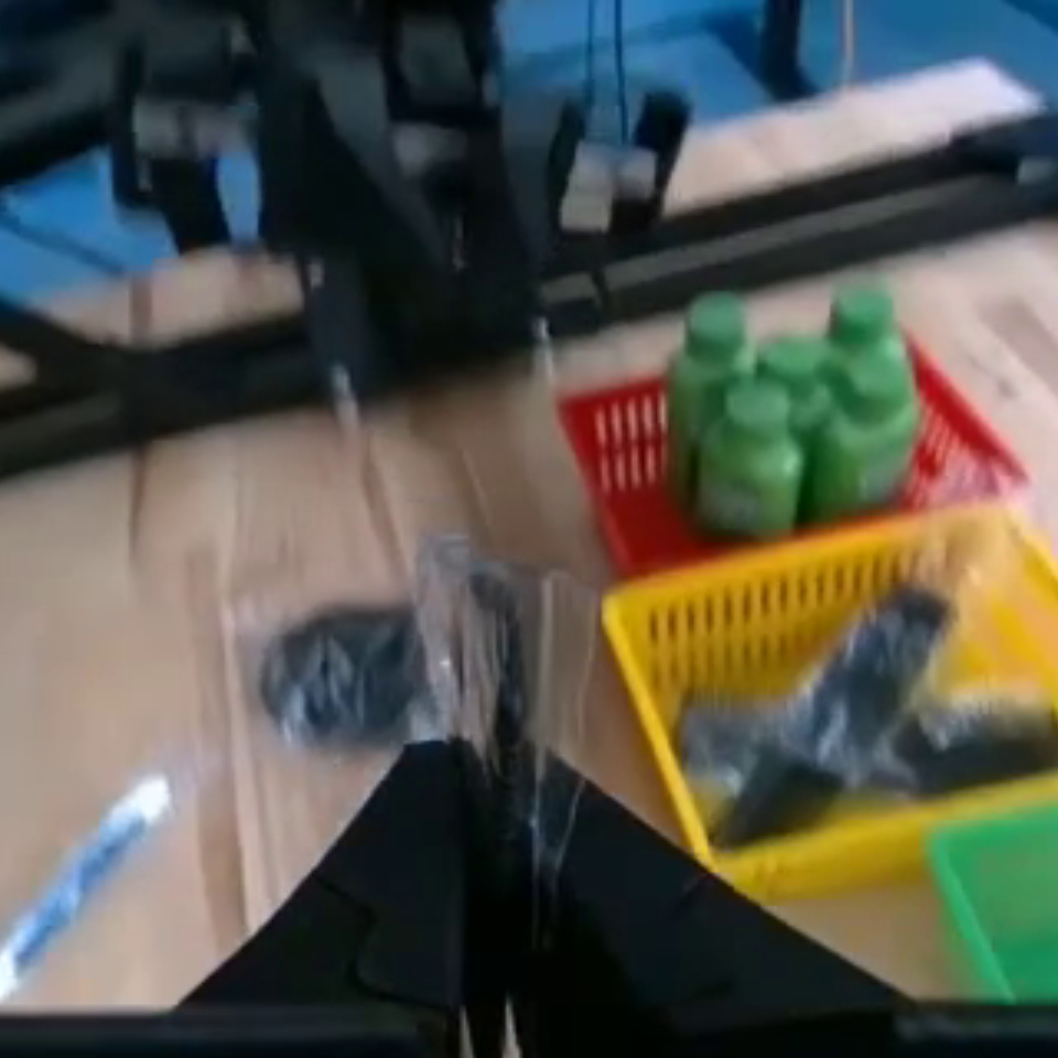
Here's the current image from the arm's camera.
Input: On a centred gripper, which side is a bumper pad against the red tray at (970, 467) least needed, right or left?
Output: left
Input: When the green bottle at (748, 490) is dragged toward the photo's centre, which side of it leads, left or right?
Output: left
